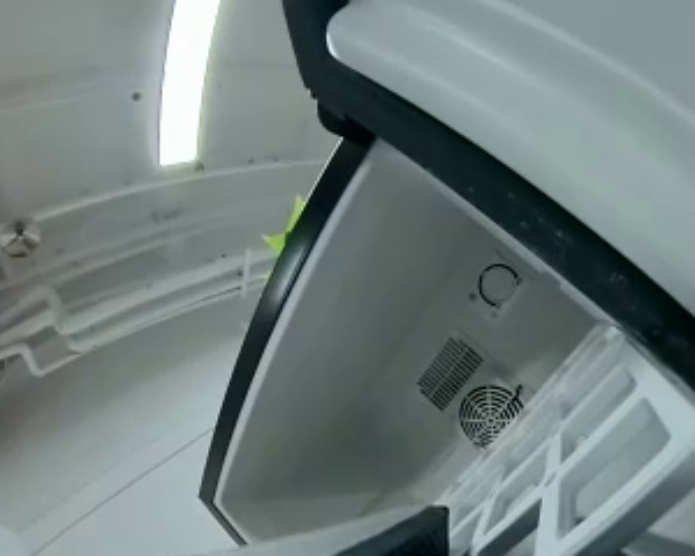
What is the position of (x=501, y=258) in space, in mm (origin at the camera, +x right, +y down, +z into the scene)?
(149, -23, 326)

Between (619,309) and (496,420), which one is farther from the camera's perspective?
(496,420)

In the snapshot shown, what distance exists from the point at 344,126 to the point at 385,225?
0.203ft

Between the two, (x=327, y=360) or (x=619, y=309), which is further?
(x=327, y=360)

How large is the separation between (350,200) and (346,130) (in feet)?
0.13

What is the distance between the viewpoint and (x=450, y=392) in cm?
37.6

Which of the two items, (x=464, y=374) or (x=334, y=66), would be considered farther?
(x=464, y=374)

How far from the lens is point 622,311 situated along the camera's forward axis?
91 mm

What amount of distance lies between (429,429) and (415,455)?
0.04m

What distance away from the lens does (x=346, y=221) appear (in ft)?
0.70

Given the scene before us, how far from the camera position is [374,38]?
0.378ft

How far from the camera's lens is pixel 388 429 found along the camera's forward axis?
392 mm

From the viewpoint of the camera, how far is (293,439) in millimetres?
293

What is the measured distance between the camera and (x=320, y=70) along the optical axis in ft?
0.48

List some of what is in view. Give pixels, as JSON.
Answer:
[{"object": "fridge door", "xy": [693, 35]}]

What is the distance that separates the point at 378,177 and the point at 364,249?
0.04m

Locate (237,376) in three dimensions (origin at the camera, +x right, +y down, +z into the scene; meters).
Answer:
(-0.085, 0.071, 0.273)

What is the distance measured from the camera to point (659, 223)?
0.07 meters
